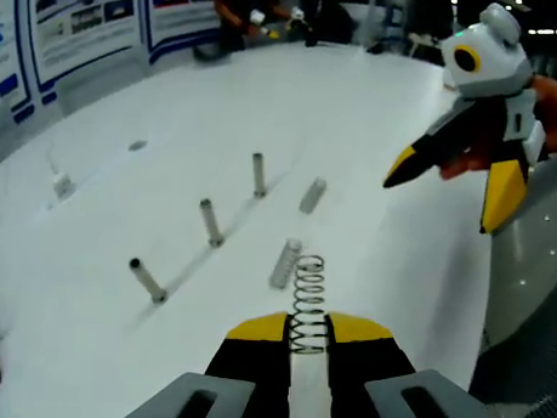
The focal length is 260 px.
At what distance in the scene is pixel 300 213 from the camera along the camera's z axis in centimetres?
30.6

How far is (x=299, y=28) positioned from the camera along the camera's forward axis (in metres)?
1.381

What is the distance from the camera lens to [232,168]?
37.4cm

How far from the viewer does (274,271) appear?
0.239m

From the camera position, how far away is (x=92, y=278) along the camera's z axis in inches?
9.13

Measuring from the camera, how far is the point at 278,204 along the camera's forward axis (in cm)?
31.6

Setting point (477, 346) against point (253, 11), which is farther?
point (253, 11)

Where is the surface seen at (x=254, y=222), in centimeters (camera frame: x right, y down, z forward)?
(-2.8, 1.6, 29.5)

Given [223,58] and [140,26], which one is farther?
[140,26]

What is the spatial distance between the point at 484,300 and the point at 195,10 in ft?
8.885

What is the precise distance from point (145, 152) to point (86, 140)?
0.243m

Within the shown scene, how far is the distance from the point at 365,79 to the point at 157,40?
6.307 ft

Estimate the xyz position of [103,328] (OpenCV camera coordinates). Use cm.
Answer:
(-17.5, 12.0, 19.2)

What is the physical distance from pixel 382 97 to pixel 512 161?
59.5 centimetres

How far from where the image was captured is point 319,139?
43.5 cm

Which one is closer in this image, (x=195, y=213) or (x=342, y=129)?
(x=195, y=213)

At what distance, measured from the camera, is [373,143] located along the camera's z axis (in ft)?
1.386
